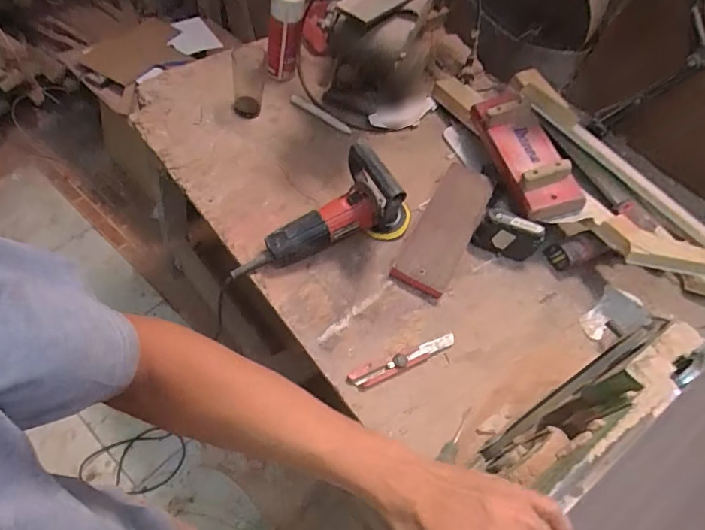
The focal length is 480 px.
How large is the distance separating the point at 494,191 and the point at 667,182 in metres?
0.42

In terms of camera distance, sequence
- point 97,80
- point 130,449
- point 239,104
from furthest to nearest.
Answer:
point 97,80 > point 130,449 > point 239,104

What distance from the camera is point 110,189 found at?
63.11 inches

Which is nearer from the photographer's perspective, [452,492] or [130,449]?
[452,492]

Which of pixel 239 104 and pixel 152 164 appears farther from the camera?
pixel 152 164

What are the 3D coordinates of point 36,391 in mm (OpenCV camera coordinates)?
(-177, 71, 249)

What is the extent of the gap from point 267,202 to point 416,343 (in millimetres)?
365

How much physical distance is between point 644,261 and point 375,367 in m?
0.46

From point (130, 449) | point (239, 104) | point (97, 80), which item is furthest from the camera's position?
point (97, 80)

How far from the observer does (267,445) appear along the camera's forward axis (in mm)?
347

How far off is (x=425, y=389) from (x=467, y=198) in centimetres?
37.6

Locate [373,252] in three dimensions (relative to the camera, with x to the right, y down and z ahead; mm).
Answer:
(34, -21, 870)

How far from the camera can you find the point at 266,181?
0.90 meters

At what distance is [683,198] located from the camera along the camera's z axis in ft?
3.60

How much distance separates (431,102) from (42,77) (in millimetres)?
1330

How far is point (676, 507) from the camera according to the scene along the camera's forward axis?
17.71 inches

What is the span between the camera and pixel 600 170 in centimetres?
103.7

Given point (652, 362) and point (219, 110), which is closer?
point (652, 362)

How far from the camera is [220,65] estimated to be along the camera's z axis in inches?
39.93

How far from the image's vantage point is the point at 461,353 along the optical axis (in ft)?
2.60

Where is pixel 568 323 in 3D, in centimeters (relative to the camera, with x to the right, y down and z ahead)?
(36.0, 10.1, 86.2)

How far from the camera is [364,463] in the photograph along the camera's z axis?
13.94 inches

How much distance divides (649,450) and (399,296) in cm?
42.3
